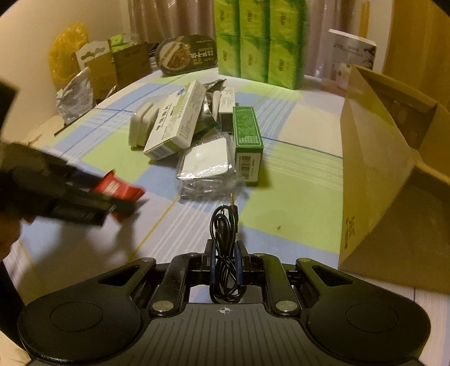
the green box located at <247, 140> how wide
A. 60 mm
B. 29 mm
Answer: B. 29 mm
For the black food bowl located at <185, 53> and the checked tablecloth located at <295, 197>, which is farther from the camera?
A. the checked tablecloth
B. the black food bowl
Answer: B. the black food bowl
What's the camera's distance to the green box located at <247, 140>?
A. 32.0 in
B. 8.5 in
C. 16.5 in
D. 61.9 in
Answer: B. 8.5 in
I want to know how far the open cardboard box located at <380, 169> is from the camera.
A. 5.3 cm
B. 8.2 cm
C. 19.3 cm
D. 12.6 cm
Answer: D. 12.6 cm
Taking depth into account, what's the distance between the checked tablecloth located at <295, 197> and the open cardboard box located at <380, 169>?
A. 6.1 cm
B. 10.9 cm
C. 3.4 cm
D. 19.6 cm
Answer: B. 10.9 cm
